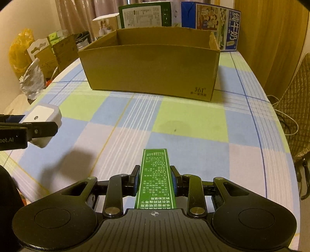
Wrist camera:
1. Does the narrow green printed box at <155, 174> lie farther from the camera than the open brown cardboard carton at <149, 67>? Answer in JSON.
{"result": false}
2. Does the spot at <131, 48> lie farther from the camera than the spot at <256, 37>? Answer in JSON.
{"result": false}
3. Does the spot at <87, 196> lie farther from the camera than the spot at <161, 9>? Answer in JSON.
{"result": false}
